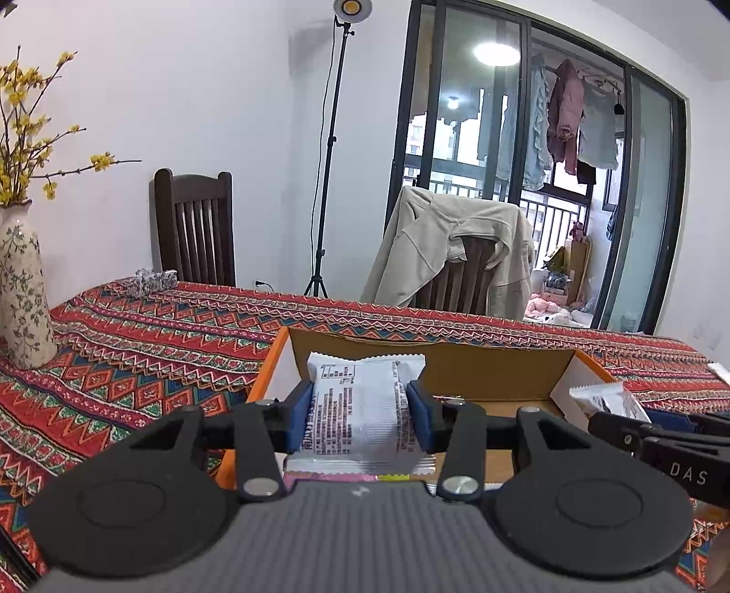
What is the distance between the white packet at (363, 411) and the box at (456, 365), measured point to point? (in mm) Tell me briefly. 227 mm or so.
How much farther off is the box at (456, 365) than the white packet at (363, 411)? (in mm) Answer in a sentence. The box at (456, 365) is 205 mm farther back.
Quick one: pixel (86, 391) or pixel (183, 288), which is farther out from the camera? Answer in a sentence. Pixel (183, 288), it's more distant.
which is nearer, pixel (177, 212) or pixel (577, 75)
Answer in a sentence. Pixel (177, 212) is nearer the lens.
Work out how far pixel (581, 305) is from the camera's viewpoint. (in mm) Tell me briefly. Maybe 3253 mm.
